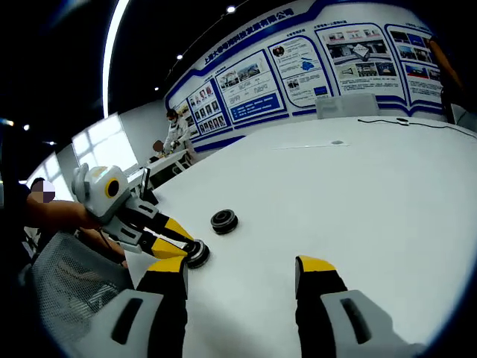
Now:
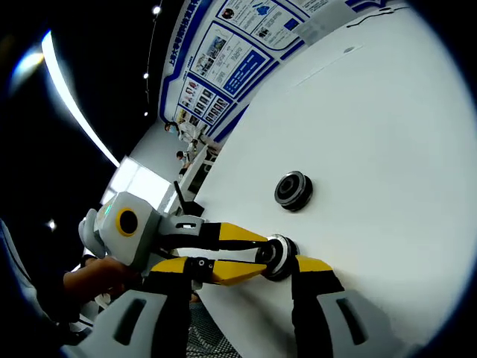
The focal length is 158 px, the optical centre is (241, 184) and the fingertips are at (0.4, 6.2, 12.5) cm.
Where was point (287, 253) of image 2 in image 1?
[201, 252]
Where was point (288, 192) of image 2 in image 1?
[219, 220]
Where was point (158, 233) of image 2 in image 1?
[124, 204]
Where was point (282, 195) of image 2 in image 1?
[215, 219]
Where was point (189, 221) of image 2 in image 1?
[149, 207]
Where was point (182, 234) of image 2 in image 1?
[141, 213]
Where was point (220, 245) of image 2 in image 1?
[163, 231]
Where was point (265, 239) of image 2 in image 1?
[192, 239]
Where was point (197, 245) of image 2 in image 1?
[148, 224]
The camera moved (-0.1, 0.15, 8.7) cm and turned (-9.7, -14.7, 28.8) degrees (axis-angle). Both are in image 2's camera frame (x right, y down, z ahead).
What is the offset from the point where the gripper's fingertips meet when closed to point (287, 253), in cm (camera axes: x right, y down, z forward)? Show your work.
Same point in image 1: (201, 252)
Lens distortion: too large to triangulate
Depth by eye ≈ 11.8 cm
Right of the camera ≈ 3.8 cm
Down from the camera ≈ 5.7 cm
From the fingertips = (right, down, depth) - fingertips = (3.8, 5.7, 11.8) - (0.4, 6.2, 12.5) = (3.4, -0.5, -0.7) cm
Is that point where the fingertips would close? maybe
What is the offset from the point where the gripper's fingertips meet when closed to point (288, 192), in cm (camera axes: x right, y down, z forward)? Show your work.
Same point in image 1: (219, 220)
Lens distortion: too large to triangulate
Depth by eye ≈ 15.8 cm
Right of the camera ≈ 4.9 cm
Down from the camera ≈ 0.8 cm
From the fingertips = (right, down, depth) - fingertips = (4.9, 0.8, 15.8) - (0.4, 6.2, 12.5) = (4.5, -5.4, 3.3) cm
Is that point where the fingertips would close? no
